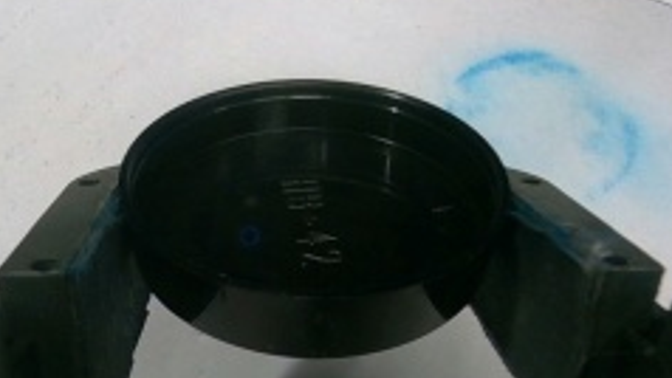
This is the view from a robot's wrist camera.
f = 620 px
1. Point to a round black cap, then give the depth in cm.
(x=314, y=212), 9.7 centimeters
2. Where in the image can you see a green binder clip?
no green binder clip visible
